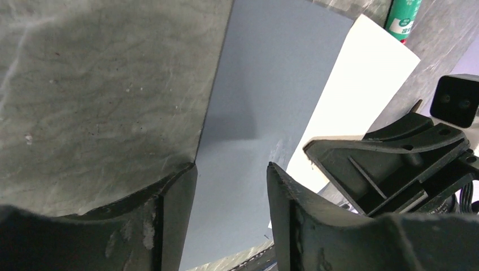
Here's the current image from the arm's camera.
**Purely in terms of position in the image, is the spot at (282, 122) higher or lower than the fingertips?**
higher

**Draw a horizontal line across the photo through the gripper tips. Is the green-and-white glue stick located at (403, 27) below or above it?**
above

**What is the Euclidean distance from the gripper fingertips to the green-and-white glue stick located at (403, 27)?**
19.4 cm

